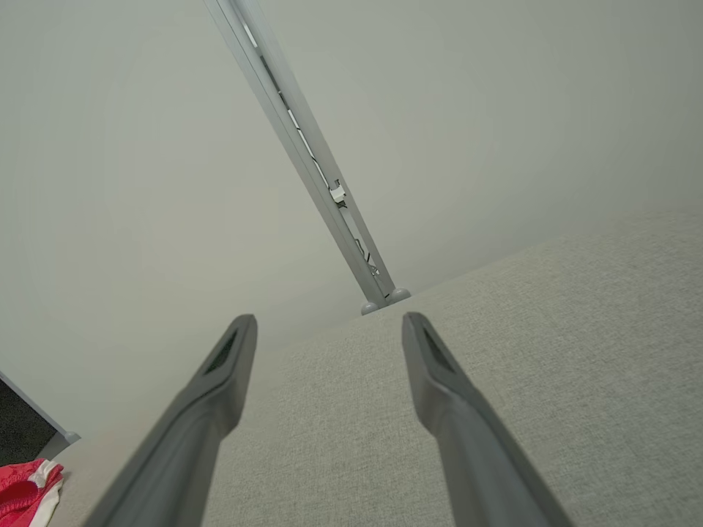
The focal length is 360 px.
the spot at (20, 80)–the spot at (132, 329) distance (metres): 0.535
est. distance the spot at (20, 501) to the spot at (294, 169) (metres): 0.638
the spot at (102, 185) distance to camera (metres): 0.690
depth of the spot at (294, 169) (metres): 0.686
